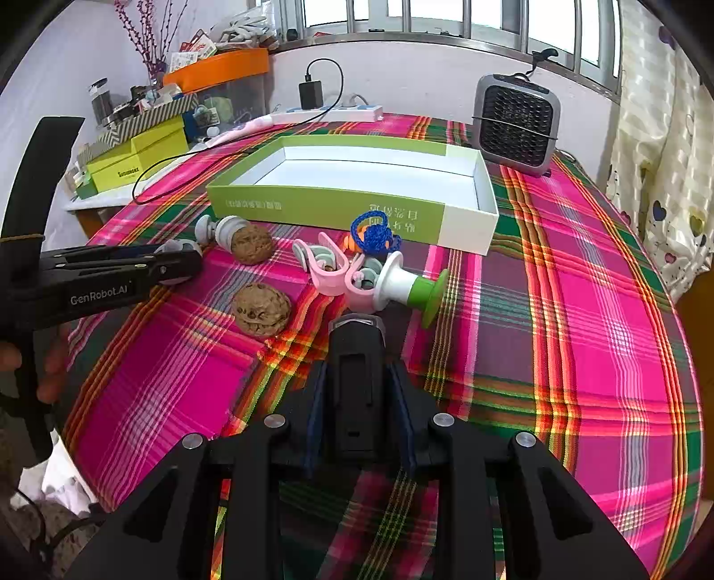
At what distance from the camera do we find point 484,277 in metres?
0.170

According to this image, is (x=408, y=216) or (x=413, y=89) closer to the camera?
(x=408, y=216)

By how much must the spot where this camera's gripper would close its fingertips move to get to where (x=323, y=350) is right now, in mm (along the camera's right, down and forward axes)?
(-18, -10, 11)

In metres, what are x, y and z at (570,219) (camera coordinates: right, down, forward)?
(0.241, -0.089, 0.228)

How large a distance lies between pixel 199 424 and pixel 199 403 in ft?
0.038

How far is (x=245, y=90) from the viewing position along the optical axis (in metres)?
0.508

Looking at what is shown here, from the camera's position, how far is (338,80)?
1.765 ft

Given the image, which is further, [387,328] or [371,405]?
[387,328]

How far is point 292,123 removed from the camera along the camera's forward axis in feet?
1.636

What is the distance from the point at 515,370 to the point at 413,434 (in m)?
0.085

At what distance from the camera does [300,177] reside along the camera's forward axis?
10.99 inches

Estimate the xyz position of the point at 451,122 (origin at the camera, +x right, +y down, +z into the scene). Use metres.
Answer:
(0.213, -0.393, 0.491)

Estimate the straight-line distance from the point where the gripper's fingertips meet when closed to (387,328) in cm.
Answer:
3.2

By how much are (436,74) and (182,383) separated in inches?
28.34

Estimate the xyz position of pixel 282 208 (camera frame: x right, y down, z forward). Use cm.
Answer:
(-5.8, -7.3, 20.7)

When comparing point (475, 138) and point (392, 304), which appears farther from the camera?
point (475, 138)

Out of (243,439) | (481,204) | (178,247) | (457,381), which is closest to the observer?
(243,439)

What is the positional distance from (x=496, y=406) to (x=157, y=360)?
192 millimetres

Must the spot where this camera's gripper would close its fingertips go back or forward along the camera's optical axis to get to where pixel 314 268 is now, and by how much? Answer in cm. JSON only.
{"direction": "forward", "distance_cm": 2.6}

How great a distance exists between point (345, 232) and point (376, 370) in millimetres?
127

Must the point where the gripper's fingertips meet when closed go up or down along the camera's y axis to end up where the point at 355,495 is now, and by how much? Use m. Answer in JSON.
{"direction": "down", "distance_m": 0.044}

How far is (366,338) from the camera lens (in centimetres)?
11.8

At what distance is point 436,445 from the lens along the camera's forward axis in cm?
7.0

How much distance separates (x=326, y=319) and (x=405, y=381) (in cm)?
6.6

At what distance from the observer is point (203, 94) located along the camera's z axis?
451mm

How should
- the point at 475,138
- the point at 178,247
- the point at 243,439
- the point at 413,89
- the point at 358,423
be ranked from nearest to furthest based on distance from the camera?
1. the point at 243,439
2. the point at 358,423
3. the point at 178,247
4. the point at 475,138
5. the point at 413,89

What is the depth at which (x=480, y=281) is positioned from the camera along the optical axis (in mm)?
169
